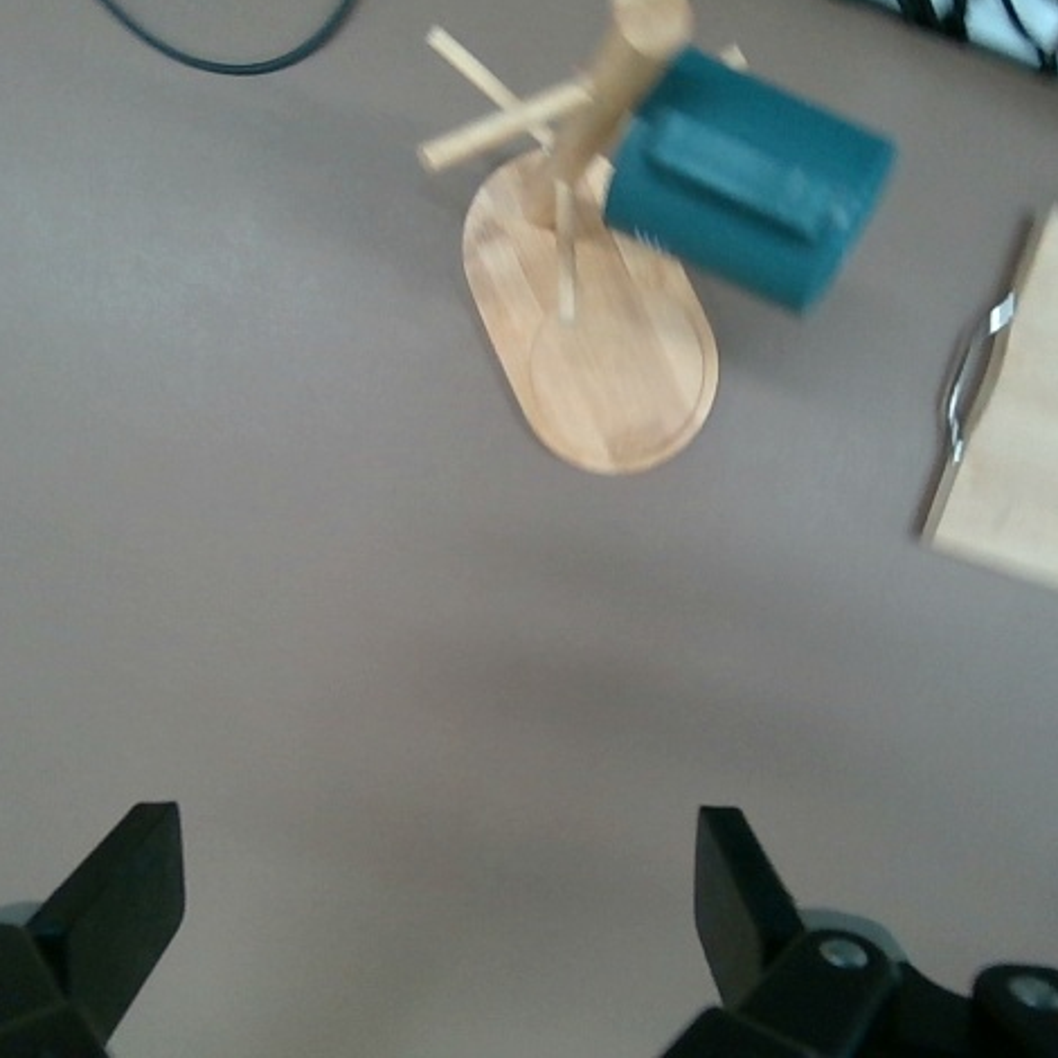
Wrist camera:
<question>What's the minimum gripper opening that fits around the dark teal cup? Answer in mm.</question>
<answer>98mm</answer>
